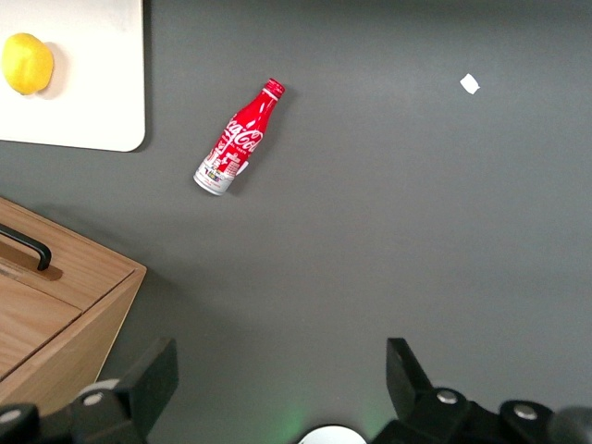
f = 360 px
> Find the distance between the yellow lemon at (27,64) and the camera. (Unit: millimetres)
488 mm
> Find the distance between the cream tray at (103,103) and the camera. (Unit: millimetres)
540 mm
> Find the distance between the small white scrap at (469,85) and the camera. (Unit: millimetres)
542 mm
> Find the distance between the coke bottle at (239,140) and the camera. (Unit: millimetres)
502 mm
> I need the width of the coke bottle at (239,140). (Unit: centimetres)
5.2 cm
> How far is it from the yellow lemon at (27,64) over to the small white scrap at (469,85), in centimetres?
63.9 cm
